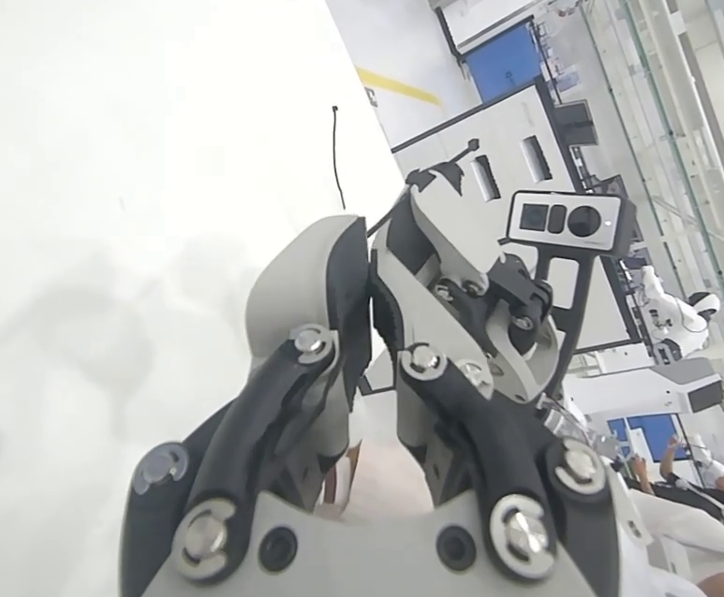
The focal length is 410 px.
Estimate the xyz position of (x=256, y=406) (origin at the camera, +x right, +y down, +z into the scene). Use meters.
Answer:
(-0.019, 0.019, 0.081)

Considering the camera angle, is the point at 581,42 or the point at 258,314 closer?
the point at 258,314

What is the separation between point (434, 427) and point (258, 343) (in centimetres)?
4.3

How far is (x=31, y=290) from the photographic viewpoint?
0.173 m

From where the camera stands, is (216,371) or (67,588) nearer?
(67,588)

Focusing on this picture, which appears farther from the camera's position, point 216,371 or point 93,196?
point 216,371

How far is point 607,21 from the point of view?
10.717 feet

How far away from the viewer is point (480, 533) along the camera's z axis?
0.067 m

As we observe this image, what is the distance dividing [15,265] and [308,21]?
41.7 cm

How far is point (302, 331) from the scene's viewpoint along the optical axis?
94mm

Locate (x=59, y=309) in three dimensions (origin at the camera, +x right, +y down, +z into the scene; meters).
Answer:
(-0.129, 0.003, 0.181)

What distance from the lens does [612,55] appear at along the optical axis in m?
3.373

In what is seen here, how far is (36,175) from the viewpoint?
0.588ft

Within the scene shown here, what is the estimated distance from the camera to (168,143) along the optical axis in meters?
0.244

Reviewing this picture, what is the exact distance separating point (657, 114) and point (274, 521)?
15.199ft

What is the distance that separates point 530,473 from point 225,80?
333mm

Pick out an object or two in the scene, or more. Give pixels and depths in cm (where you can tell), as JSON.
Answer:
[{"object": "zip tie", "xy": [334, 157]}, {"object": "white table", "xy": [9, 103], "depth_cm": 17.3}]

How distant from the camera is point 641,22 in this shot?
3.212 metres
